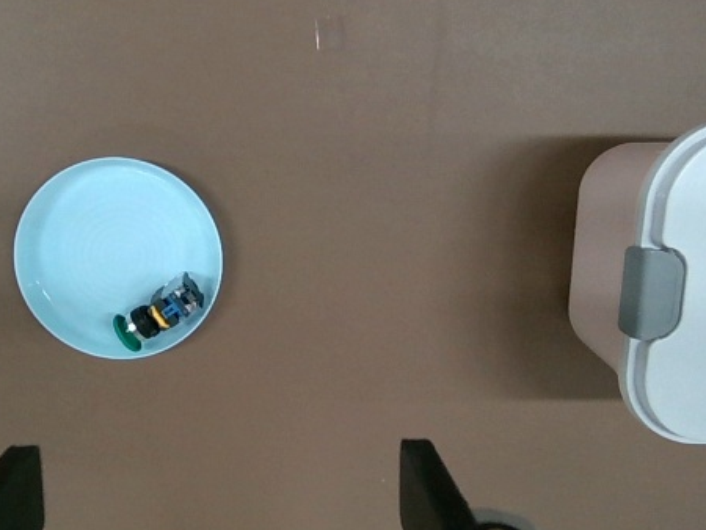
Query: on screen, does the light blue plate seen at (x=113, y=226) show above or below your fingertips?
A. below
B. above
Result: B
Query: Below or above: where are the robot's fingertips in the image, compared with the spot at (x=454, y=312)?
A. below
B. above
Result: A
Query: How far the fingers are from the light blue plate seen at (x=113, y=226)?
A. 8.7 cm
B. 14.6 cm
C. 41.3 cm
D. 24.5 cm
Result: C
